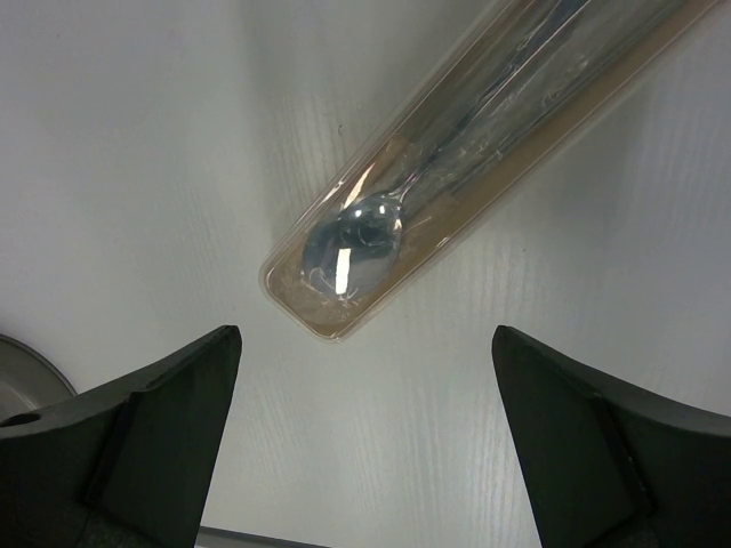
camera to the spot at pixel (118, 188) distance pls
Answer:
22.4 centimeters.
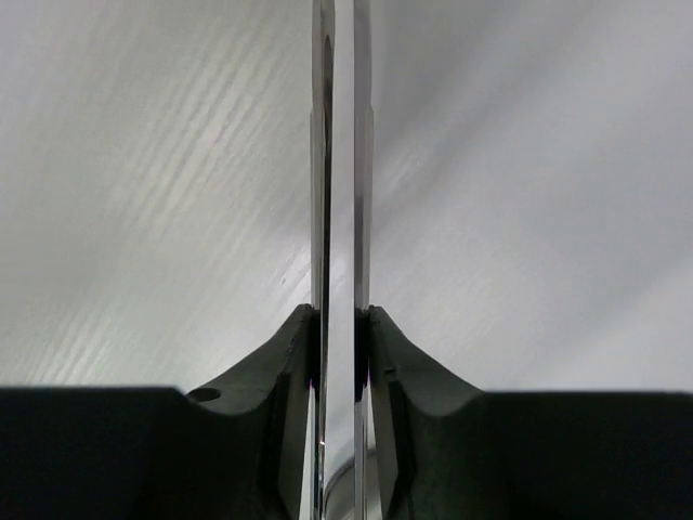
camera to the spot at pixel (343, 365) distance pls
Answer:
20.5 centimeters.
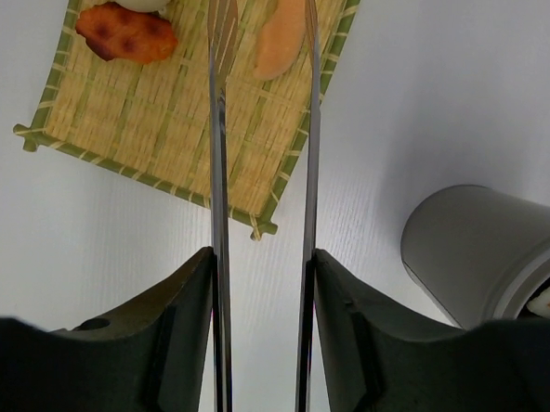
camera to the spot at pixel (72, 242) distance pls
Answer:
32.6 centimeters.
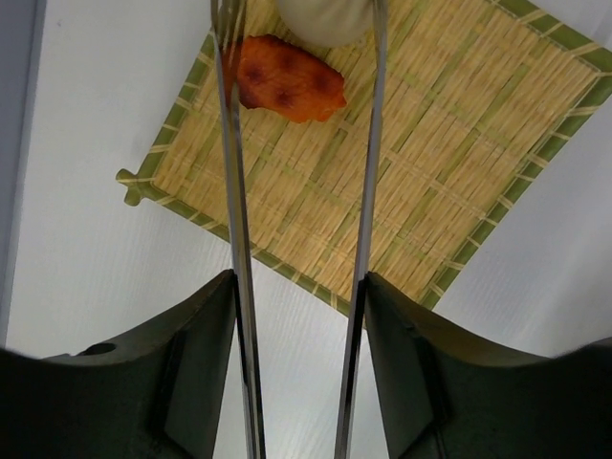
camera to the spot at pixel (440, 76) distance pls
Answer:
21.7 centimeters.
